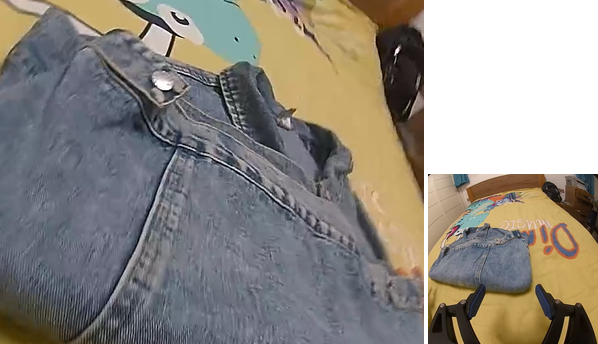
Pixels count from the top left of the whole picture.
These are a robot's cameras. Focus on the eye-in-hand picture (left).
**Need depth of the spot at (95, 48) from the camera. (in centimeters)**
27.0 cm.

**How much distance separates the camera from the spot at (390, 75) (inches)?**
60.6 in.

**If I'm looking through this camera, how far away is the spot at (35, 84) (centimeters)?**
22.4 cm.

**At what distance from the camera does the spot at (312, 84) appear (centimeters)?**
70.3 cm.

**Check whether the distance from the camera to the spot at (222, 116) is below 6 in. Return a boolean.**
False

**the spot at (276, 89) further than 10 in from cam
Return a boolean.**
True

